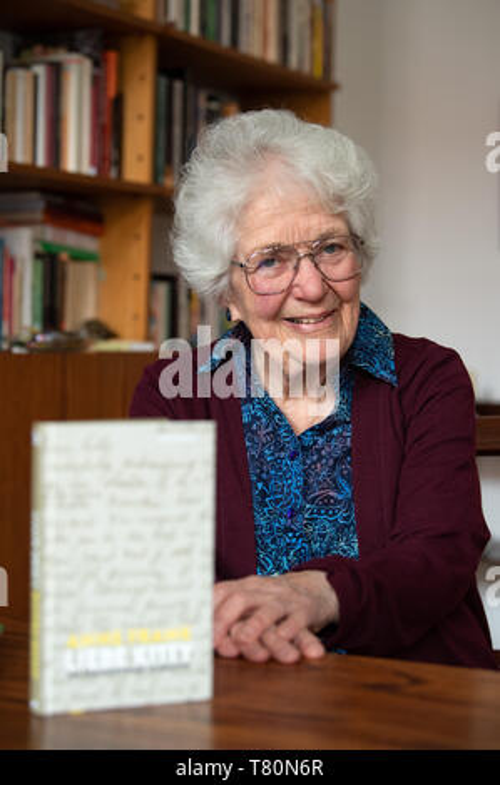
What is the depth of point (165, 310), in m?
3.211
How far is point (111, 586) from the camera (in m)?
0.817
